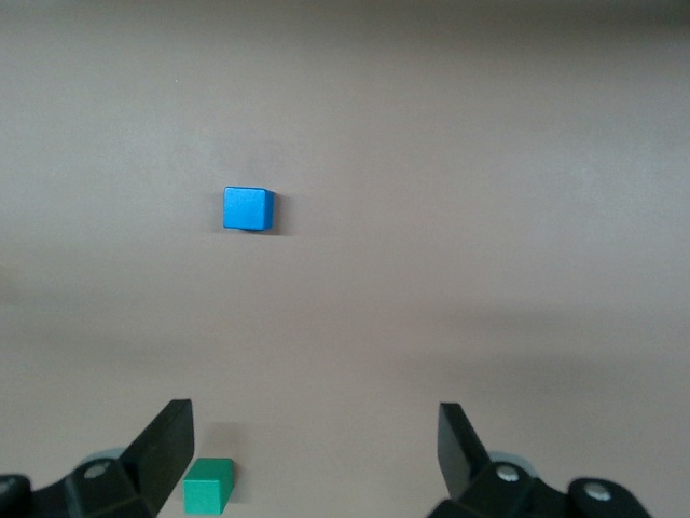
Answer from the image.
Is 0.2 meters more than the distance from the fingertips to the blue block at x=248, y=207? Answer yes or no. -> No
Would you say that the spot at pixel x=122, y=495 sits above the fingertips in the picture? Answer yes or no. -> No
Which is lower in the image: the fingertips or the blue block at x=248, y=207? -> The fingertips
